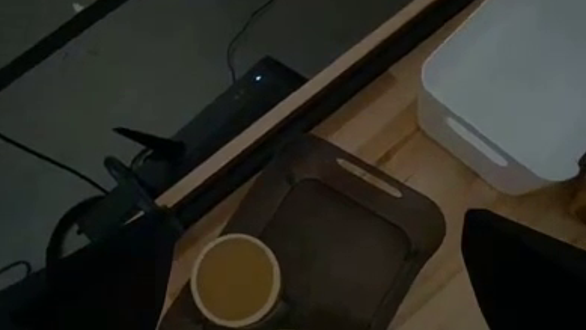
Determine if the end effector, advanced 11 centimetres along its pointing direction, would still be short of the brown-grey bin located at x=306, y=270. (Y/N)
Y
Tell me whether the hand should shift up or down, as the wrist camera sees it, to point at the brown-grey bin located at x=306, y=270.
down
